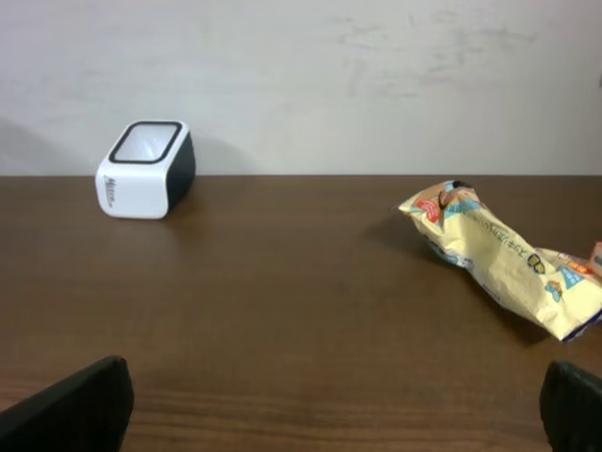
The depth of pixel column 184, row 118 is 62.1 centimetres.
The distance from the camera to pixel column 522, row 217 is 49.7 centimetres.
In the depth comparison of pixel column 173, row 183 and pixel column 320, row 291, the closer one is pixel column 320, row 291.
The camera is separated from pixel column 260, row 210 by 54.6 centimetres.
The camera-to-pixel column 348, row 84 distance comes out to 57.6 centimetres.
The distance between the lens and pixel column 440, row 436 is 26.1 centimetres.
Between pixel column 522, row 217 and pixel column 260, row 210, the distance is 32.6 centimetres.
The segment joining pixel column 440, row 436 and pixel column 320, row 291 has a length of 16.9 centimetres.
